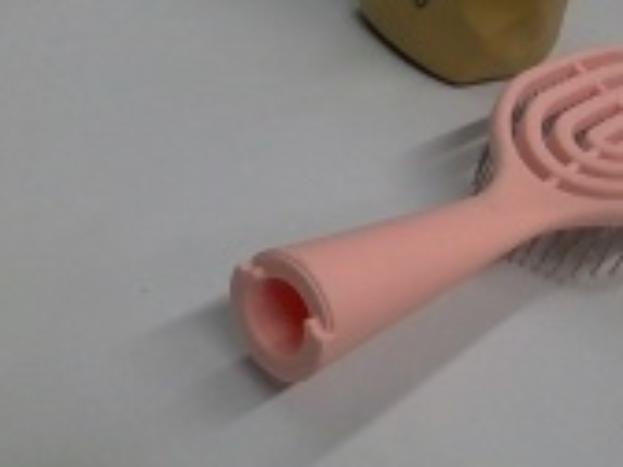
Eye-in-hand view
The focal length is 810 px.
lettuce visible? No
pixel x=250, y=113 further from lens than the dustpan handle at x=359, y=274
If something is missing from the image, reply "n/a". n/a
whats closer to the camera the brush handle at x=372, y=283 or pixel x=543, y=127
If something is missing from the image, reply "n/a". brush handle at x=372, y=283
